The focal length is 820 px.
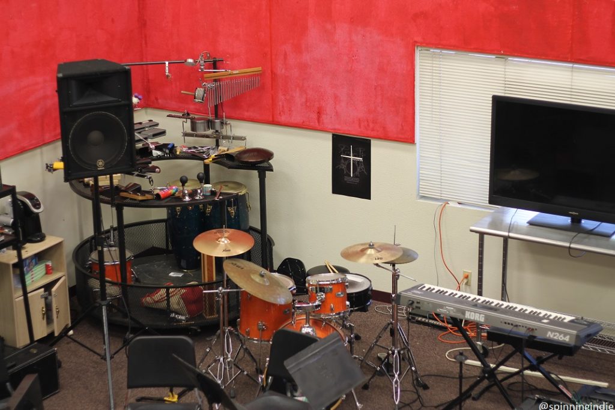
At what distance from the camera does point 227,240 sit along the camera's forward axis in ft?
18.4

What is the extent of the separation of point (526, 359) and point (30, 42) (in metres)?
4.35

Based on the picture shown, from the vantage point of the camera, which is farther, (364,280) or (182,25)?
(182,25)

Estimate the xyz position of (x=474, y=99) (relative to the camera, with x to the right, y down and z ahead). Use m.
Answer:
(1.26, -0.80, 6.18)

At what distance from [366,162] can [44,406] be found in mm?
3094

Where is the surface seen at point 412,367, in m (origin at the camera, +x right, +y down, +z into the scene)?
(0.73, 1.13, 5.68)

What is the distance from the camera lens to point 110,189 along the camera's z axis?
6.11 m

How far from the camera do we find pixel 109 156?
5371mm

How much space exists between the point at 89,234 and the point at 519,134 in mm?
3855

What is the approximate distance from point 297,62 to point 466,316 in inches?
110

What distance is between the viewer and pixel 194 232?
6832 mm

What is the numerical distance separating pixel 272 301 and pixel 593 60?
2722 mm

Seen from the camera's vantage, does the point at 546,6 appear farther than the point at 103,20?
No

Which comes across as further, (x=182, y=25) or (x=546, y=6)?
(x=182, y=25)

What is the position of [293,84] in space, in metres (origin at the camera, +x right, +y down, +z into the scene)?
(-0.11, -1.01, 6.90)

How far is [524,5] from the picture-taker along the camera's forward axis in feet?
18.8

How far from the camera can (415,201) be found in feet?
21.7

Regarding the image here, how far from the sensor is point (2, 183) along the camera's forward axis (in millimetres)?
6109

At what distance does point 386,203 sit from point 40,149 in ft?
9.34

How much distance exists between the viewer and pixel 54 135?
673 centimetres

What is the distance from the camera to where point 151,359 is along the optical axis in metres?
4.80
